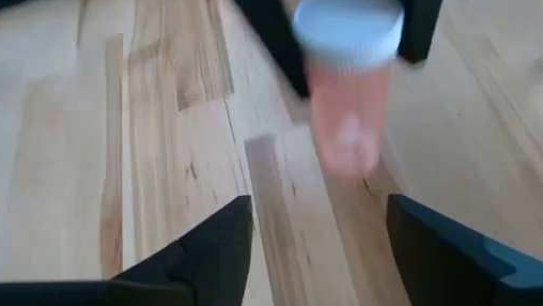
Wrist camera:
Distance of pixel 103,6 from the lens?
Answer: 32.9 centimetres
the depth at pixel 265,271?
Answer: 19.6 centimetres
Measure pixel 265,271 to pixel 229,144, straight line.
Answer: 8.6 centimetres
